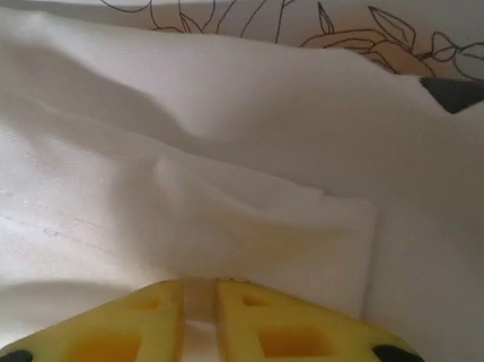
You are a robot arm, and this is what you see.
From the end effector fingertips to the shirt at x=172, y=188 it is 2.4 cm.
